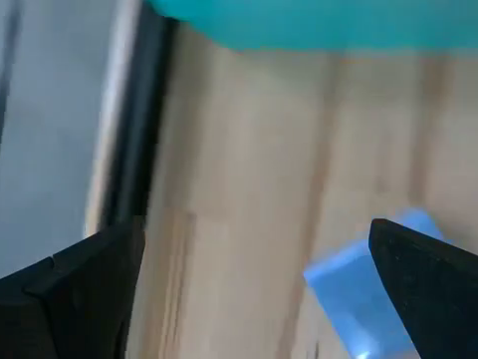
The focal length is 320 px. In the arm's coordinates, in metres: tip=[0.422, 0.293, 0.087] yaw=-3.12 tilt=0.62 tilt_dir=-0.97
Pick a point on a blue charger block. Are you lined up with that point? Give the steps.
Blue charger block: pixel (344, 280)
Going straight down, the gripper lands at: (293, 236)
Error right in the picture ≈ 0.025 m
Error up in the picture ≈ -0.018 m
Picture right, in the arm's axes = (cos(yaw), sin(yaw)) = (cos(-3.12), sin(-3.12)) = (-1.000, -0.022)
Picture up, in the arm's axes = (-sin(yaw), cos(yaw)) = (0.022, -1.000)
Move = error right × picture right + error up × picture up = 0.025 × (-1.000, -0.022) + (-0.018) × (0.022, -1.000) = (-0.025, 0.017) m
Target = tip + move = (0.422, 0.293) + (-0.025, 0.017) = (0.397, 0.310) m
Distance to move = √((-0.025)² + 0.017²) = 0.030 m
Lined up (within 0.02 m)? 0.030 ≥ 0.02, so no
